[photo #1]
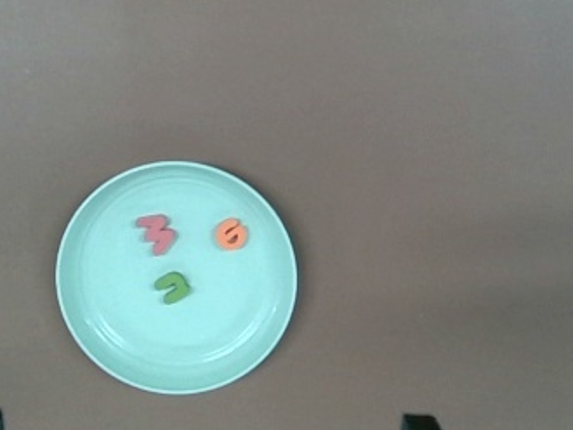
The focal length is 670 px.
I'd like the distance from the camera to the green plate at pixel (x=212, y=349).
Maybe 58.2 centimetres.
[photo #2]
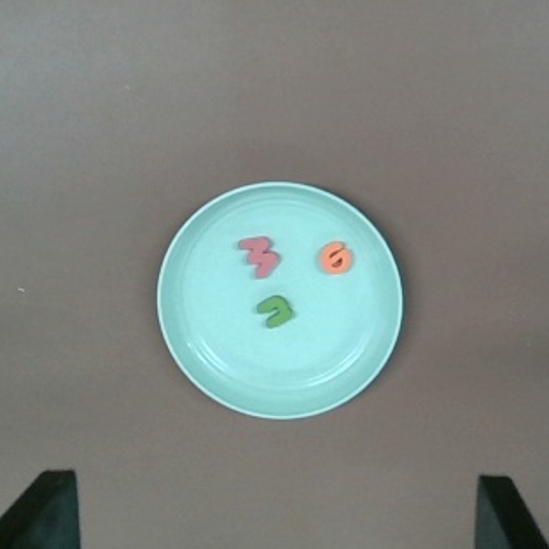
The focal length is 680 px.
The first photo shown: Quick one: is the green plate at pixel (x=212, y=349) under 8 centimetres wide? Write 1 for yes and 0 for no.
0
